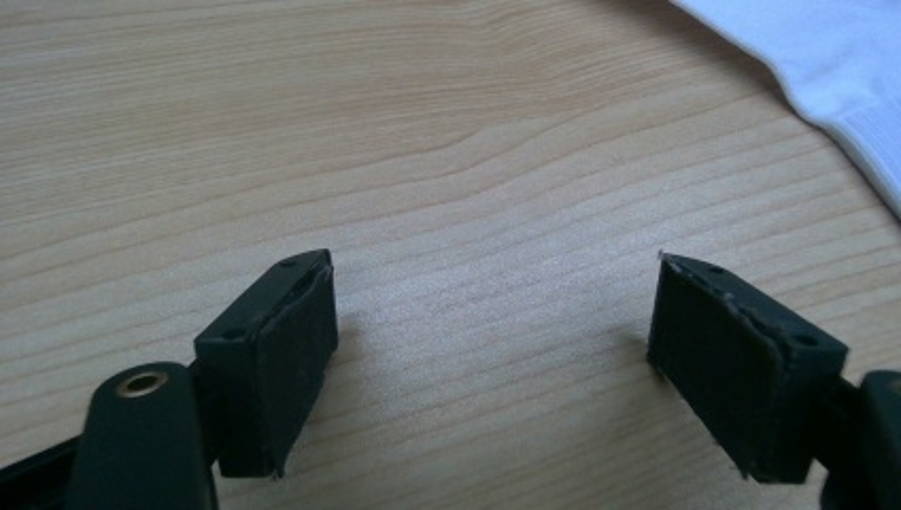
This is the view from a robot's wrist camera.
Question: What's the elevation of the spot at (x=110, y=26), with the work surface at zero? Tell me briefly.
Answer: It's 0 mm up.

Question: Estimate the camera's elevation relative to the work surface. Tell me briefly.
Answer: It's 101 mm up.

